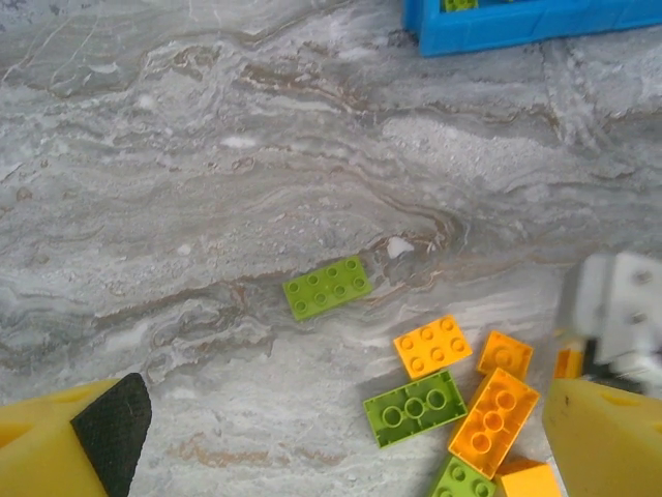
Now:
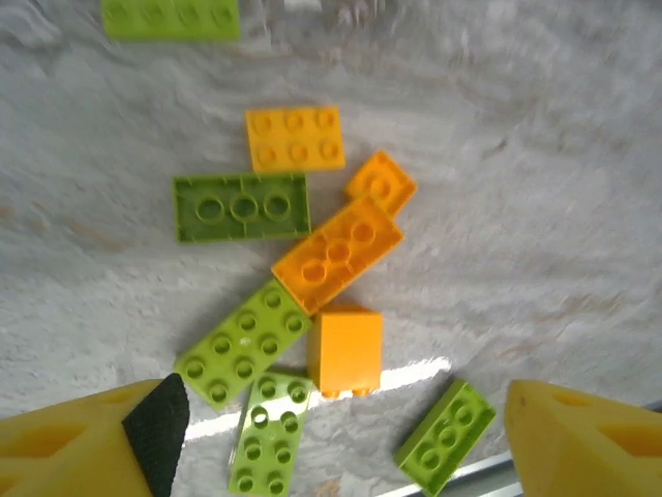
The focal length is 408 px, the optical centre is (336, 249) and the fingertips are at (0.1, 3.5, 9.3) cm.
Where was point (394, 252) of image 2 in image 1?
[536, 406]
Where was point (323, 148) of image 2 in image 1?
[452, 345]
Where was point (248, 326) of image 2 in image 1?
out of view
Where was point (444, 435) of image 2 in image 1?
out of view
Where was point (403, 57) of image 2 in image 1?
[481, 256]
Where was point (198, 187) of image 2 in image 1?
[379, 402]
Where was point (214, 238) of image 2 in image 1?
[402, 437]
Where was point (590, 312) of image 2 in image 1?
out of view
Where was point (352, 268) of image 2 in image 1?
[508, 431]
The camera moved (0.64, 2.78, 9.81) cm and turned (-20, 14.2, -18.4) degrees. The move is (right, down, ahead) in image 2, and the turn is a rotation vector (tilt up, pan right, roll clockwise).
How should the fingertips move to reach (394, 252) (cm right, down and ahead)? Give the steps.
In image 1: (536, 406)
Lens distortion: small
Without the rotation = (536, 406) rotated by (20, -14.2, 18.4) degrees = (383, 284)
Shift in y = 284 - 252 = 32 px
Pixels from centre = 284 - 249 = 35 px
Depth = (focal length * move down - pixels from centre * move ahead) / shift = (408 * 2.78 - 35 * 9.81) / 32 = (1134.24 - 343.35) / 32 = 790.89 / 32 = 24.7 cm
Right of the camera = (x - centre x) * depth / focal length = (394 - 336) * 24.7 / 408 = 3.5 cm
Down from the camera = (y - centre y) * depth / focal length = (252 - 249) * 24.7 / 408 = 0.2 cm
Offset = (right, down, depth) - fingertips = (3.5, 0.2, 24.7) - (0.1, 3.5, 9.3) = (3.4, -3.3, 15.4) cm
Between the fingers? no
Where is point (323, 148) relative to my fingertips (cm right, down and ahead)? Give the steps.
In image 1: (452, 345)
Lens distortion: small
Without the rotation = (452, 345) rotated by (20, -14.2, 18.4) degrees = (335, 216)
Shift in y = 216 - 148 = 68 px
Pixels from centre = 216 - 249 = -33 px
Depth = (focal length * move down - pixels from centre * move ahead) / shift = (408 * 2.78 - (-33) * 9.81) / 68 = (1134.24 - (-323.73)) / 68 = 1457.97 / 68 = 21.4 cm
Right of the camera = (x - centre x) * depth / focal length = (323 - 336) * 21.4 / 408 = -0.7 cm
Down from the camera = (y - centre y) * depth / focal length = (148 - 249) * 21.4 / 408 = -5.3 cm
Offset = (right, down, depth) - fingertips = (-0.7, -5.3, 21.4) - (0.1, 3.5, 9.3) = (-0.8, -8.8, 12.1) cm
Between the fingers? no
